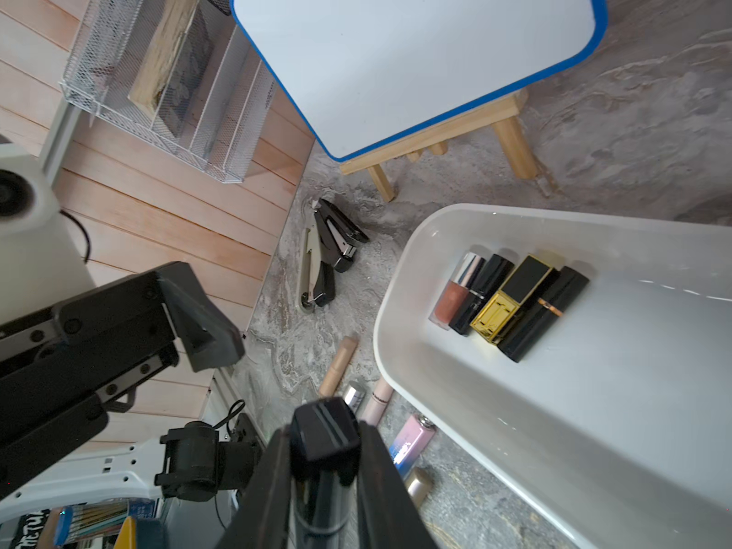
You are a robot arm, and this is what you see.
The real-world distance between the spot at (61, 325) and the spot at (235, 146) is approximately 21.6 inches.
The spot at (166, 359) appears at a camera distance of 7.1 inches.
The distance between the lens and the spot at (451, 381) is 12.3 inches.
